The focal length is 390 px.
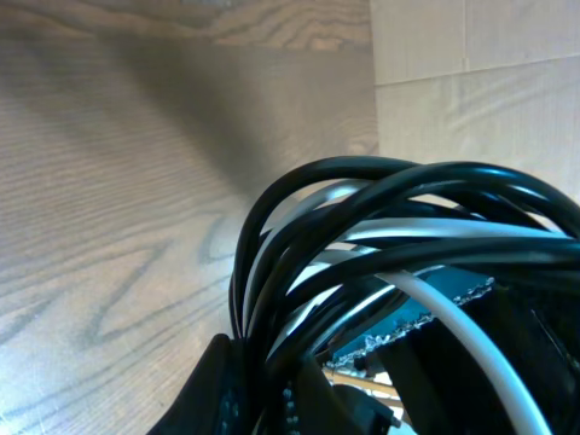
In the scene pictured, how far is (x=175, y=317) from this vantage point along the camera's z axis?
1.235 feet

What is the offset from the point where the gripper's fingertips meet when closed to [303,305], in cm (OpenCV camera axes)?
(1.2, -1.2, 0.2)

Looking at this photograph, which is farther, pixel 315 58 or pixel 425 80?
pixel 425 80

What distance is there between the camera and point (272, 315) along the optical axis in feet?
0.312

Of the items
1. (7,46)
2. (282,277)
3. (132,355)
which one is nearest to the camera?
(282,277)

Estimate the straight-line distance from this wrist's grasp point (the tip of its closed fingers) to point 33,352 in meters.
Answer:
0.247

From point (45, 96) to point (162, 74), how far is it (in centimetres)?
11.4

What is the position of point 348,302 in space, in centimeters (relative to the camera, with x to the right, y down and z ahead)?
(1.4, 2.1, 9.8)

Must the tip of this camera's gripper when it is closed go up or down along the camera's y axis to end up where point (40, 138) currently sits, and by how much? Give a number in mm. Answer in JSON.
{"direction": "up", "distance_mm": 89}

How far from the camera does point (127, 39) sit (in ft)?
1.033

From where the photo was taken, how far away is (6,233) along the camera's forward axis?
0.243 metres

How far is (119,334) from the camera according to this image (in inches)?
12.63

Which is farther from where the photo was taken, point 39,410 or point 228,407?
point 39,410

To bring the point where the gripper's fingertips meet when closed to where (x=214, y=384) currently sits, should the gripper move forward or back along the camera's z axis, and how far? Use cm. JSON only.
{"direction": "back", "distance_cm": 2.7}

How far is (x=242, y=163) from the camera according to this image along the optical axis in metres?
0.457

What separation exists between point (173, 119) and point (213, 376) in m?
0.330

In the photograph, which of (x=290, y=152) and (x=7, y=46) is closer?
(x=7, y=46)

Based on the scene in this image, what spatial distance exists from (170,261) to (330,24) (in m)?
0.480

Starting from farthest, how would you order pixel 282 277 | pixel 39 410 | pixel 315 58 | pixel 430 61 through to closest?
pixel 430 61
pixel 315 58
pixel 39 410
pixel 282 277

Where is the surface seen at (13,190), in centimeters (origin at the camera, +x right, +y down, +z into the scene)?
(-18.3, -1.8, 24.5)

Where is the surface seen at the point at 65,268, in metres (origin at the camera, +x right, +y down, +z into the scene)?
(-0.167, 0.038, 0.279)

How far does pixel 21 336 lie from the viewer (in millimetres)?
253

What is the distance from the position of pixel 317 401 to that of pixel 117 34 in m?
0.334

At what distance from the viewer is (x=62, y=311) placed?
0.277 m

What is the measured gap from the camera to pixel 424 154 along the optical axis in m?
0.832

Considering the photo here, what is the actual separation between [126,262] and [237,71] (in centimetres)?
24.7

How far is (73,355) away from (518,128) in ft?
2.585
